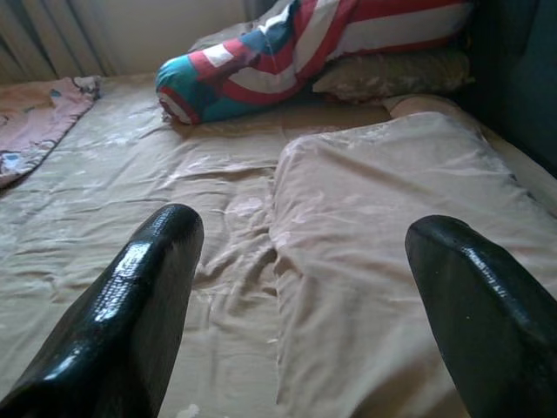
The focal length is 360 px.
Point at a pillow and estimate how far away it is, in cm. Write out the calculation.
Pixel: (357, 78)
Edge pixels: (315, 82), (468, 67)
Apparent size = sqrt((468 - 315)**2 + (82 - 67)**2) = 154 px
True size ~ 39.7 cm
Depth = focal length * true size / apparent size = 360 * 39.7 / 154 = 92.8 cm
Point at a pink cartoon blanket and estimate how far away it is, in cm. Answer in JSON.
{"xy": [39, 111], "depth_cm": 116.6}
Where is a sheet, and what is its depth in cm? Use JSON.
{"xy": [359, 353], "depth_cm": 32.6}
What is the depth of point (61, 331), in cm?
5.8
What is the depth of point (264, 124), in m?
0.971
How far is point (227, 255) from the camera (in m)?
0.597
